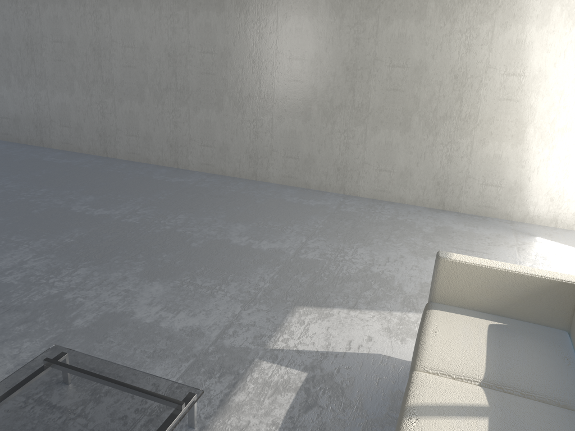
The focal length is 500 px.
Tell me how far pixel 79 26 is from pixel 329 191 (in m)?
3.45

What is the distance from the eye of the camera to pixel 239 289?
3107 millimetres

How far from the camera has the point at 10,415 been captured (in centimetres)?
175

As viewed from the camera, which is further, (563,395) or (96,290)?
(96,290)

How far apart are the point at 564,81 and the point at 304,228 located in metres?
2.52

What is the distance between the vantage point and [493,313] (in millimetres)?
2265

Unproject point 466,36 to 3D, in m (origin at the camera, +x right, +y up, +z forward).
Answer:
(1.57, 1.57, 4.37)

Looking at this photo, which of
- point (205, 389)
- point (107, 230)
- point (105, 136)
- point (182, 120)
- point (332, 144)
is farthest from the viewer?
point (105, 136)

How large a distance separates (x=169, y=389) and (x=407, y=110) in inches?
143

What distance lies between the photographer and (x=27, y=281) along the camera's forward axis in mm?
3057

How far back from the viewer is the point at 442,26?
14.5 ft

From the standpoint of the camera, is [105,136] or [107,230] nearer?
[107,230]

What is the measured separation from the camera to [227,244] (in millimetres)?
3765

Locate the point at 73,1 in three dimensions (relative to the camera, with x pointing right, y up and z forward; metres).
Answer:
(-2.43, 2.43, 5.64)

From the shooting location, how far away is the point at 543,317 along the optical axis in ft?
7.19

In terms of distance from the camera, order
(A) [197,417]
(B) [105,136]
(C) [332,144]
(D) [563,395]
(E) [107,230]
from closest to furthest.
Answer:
(D) [563,395], (A) [197,417], (E) [107,230], (C) [332,144], (B) [105,136]

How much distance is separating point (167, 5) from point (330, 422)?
4.67 meters

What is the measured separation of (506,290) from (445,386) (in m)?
0.68

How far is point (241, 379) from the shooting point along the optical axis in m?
2.29

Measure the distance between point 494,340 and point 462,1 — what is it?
3345 millimetres

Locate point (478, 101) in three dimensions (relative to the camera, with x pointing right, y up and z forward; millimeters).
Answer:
(1718, 1030, 4487)

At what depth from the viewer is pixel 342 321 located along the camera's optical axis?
2.83 metres
